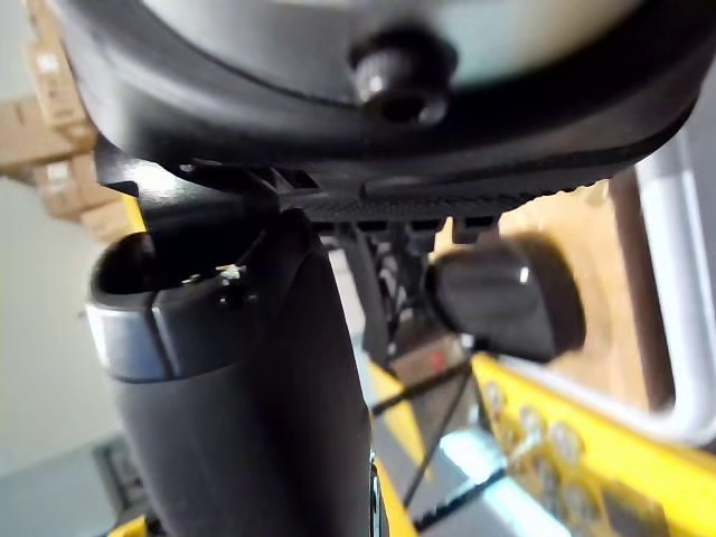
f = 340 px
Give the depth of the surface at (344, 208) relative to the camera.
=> 7.8 cm
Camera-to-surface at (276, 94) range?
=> 4.7 cm
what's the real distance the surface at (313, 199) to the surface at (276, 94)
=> 2.8 cm
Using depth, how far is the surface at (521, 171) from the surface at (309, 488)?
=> 7.7 cm
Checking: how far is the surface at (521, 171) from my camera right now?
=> 6.1 cm
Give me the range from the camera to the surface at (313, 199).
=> 7.5 cm
